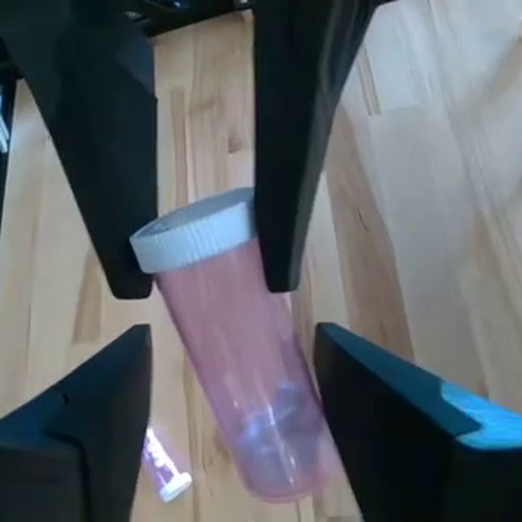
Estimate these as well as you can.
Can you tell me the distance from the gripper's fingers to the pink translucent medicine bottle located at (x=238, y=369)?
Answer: 8 millimeters
